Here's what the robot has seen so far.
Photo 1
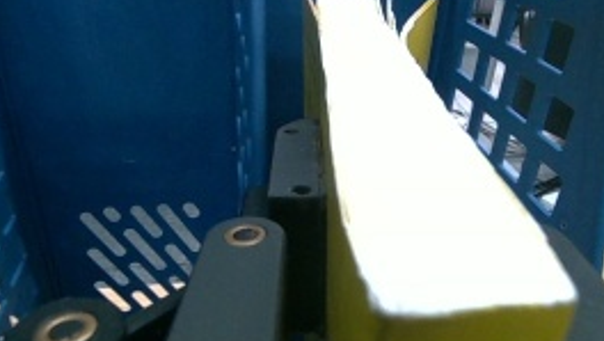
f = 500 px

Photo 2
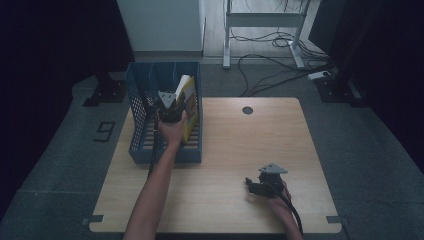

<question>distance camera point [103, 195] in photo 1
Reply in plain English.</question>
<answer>The image puts point [103, 195] in photo 1 at a depth of 8.1 inches.</answer>
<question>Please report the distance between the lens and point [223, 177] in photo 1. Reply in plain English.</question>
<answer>From the look of it, point [223, 177] in photo 1 is 8.3 inches from the camera.</answer>
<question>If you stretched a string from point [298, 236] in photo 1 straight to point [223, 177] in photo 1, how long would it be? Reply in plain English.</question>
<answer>distance from point [298, 236] in photo 1 to point [223, 177] in photo 1 is roughly 5.1 inches</answer>
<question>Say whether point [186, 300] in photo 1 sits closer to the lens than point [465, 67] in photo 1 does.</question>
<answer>yep</answer>
